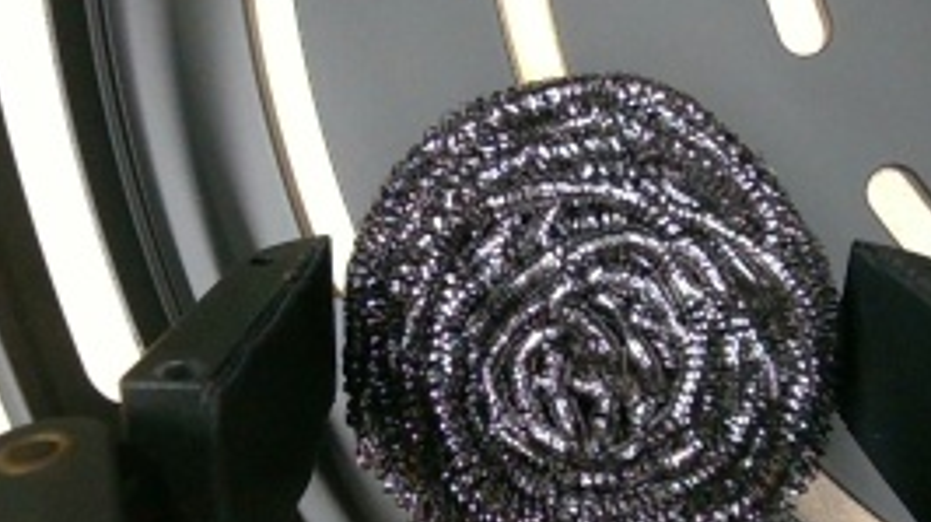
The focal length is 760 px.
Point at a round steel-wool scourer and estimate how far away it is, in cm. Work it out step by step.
Pixel: (589, 296)
Edges: (348, 334), (834, 334)
Apparent size = 834 - 348 = 486 px
True size ≈ 4.8 cm
Depth = focal length · true size / apparent size = 760 · 4.8 / 486 = 7.5 cm
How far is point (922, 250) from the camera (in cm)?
11.8
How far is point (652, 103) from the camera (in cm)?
7.5
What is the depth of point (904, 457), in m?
0.079
